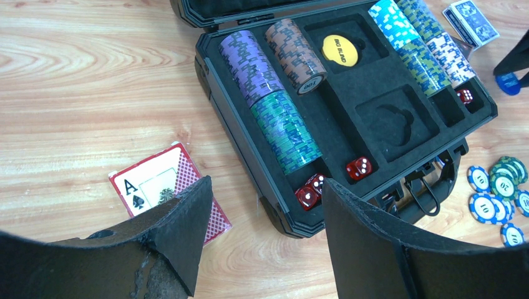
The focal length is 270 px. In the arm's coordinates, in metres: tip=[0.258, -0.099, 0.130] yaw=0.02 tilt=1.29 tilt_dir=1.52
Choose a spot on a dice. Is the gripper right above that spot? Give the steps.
Dice: pixel (359, 168)
Going straight down, the gripper lands at: (233, 216)
Offset right in the image ≈ 0.111 m
Offset up in the image ≈ 0.045 m
Image right, in the arm's axes = (cos(yaw), sin(yaw)) = (cos(0.02), sin(0.02)) = (1.000, 0.020)
Image up, in the arm's axes = (-sin(yaw), cos(yaw)) = (-0.020, 1.000)
Move = offset right * image right + offset up * image up = 0.111 * (1.000, 0.020) + 0.045 * (-0.020, 1.000) = (0.110, 0.047) m
Target = tip + move = (0.258, -0.099) + (0.110, 0.047) = (0.368, -0.052) m
Distance to move = sqrt(0.110^2 + 0.047^2) = 0.120 m
Lined up (within 0.02 m)? 0.120 >= 0.02, so no
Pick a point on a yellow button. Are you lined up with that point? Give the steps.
Yellow button: pixel (339, 50)
Going straight down, the gripper lands at: (233, 216)
Offset right in the image ≈ 0.109 m
Offset up in the image ≈ 0.196 m
Image right, in the arm's axes = (cos(yaw), sin(yaw)) = (cos(0.02), sin(0.02)) = (1.000, 0.020)
Image up, in the arm's axes = (-sin(yaw), cos(yaw)) = (-0.020, 1.000)
Move = offset right * image right + offset up * image up = 0.109 * (1.000, 0.020) + 0.196 * (-0.020, 1.000) = (0.105, 0.198) m
Target = tip + move = (0.258, -0.099) + (0.105, 0.198) = (0.363, 0.099) m
Distance to move = sqrt(0.105^2 + 0.198^2) = 0.224 m
Lined up (within 0.02 m)? 0.224 >= 0.02, so no
